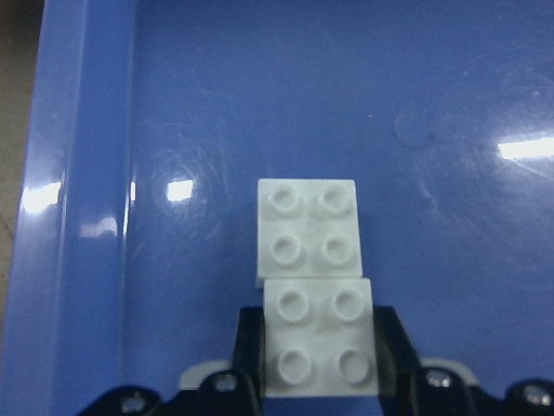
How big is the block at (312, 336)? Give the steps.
True size: about 3.0 cm
Opposite edges: (265, 338), (372, 335)
Size in the image = sqrt((372 - 265)^2 + (338 - 335)^2) = 107 px
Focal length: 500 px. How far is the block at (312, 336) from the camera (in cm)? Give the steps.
Distance = focal length * true size / size in the image = 500 * 3.0 / 107 = 14.0 cm
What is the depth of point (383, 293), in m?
0.17
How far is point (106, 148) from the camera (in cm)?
17.4
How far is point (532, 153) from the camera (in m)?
0.20
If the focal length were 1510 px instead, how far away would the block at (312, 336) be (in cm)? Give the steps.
Distance = focal length * true size / size in the image = 1510 * 3.0 / 107 = 42.3 cm
